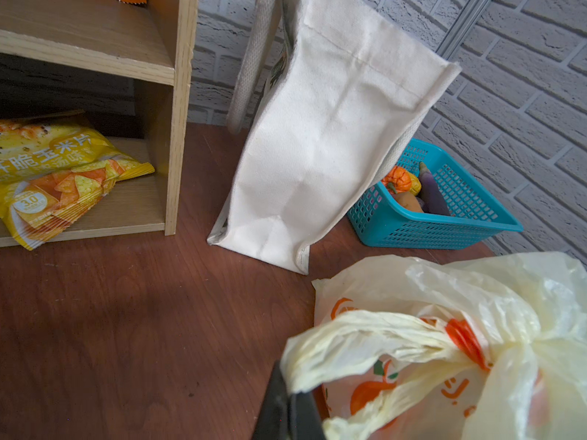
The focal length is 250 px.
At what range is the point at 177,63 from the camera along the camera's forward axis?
0.18 m

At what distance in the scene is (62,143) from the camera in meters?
0.27

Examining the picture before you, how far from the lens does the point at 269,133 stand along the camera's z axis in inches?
8.74

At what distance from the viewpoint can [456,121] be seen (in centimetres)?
71.0

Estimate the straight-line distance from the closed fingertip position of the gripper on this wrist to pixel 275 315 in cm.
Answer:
19.2

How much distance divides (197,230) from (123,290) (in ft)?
0.34

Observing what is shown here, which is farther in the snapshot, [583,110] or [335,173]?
[583,110]

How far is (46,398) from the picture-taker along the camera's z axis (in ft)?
0.55

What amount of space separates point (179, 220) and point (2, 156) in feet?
0.55

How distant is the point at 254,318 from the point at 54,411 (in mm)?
162

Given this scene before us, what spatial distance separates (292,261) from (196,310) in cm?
12.8

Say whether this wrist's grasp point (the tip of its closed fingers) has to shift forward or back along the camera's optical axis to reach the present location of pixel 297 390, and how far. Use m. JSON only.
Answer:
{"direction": "back", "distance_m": 0.019}

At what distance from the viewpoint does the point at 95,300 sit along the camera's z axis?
21.8 cm

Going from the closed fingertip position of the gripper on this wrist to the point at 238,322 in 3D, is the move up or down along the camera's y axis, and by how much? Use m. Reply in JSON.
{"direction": "down", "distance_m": 0.047}

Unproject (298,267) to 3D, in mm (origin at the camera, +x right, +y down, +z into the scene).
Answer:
(5, 60, 328)

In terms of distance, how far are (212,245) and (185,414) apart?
0.537ft

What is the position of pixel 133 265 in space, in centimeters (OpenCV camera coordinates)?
(-16.6, 4.5, 25.2)

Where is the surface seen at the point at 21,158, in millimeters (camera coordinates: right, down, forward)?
(-269, -56, 240)

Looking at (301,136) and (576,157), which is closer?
(301,136)

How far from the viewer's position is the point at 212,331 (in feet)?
0.79

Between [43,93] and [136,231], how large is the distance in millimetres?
281

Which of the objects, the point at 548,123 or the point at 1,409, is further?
the point at 548,123

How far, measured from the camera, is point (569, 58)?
53.9 centimetres

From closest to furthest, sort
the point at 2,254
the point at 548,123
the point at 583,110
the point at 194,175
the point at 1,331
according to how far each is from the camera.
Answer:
the point at 1,331, the point at 2,254, the point at 194,175, the point at 583,110, the point at 548,123

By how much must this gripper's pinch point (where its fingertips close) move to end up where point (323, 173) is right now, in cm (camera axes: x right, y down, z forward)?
(3.1, -9.5, 14.9)

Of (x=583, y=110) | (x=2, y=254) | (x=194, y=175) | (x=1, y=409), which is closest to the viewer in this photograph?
(x=1, y=409)

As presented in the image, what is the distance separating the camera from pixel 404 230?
0.40 meters
